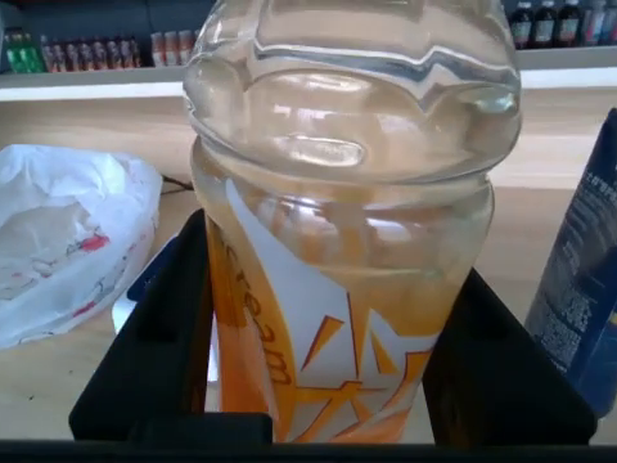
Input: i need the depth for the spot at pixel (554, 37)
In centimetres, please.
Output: 156.7
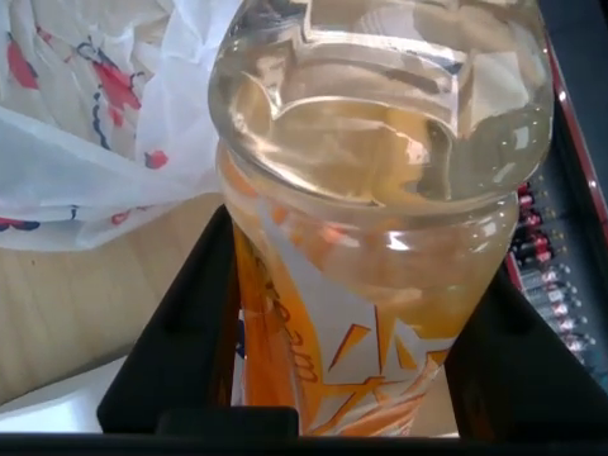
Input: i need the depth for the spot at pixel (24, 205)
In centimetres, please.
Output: 17.7
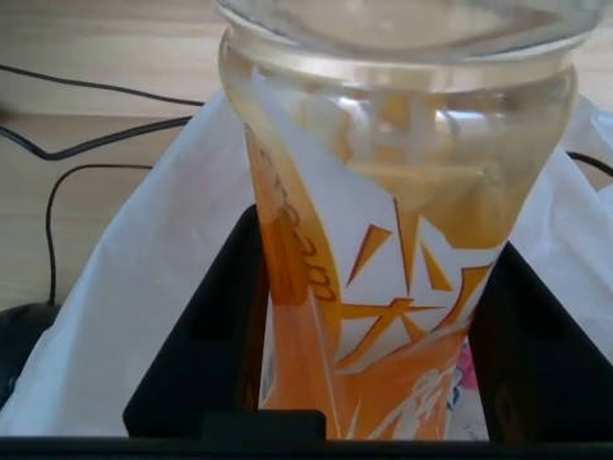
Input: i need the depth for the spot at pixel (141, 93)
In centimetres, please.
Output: 38.4
